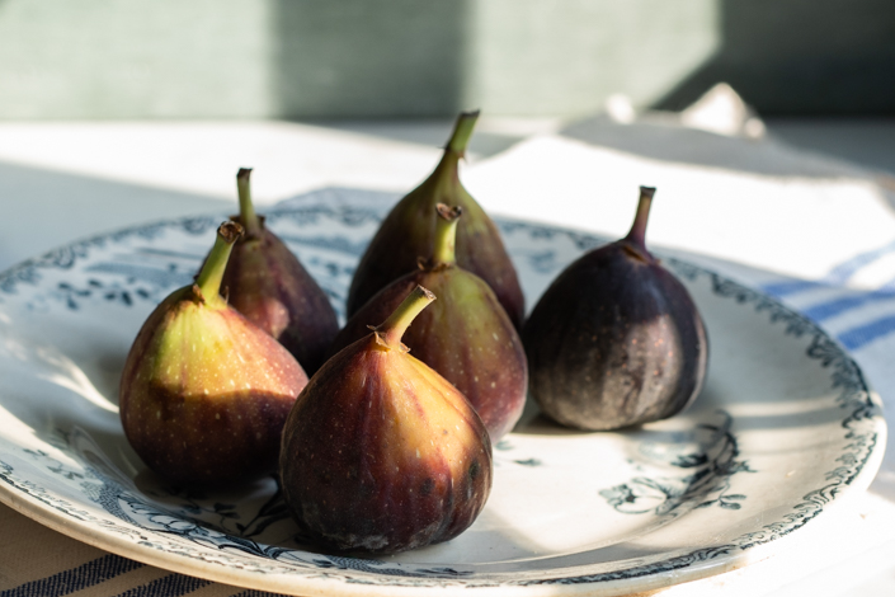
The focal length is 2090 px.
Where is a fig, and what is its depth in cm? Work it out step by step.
Location: (207, 385)
Opposite edges: (205, 490), (225, 222)
Apparent size = sqrt((225 - 205)**2 + (490 - 222)**2) = 269 px
Actual size ~ 6.4 cm
Distance = focal length * actual size / apparent size = 2090 * 6.4 / 269 = 49.7 cm
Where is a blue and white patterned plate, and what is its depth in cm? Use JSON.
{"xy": [545, 473], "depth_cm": 53.2}
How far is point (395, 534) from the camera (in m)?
0.469
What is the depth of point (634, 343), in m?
0.538
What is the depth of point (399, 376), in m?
0.466
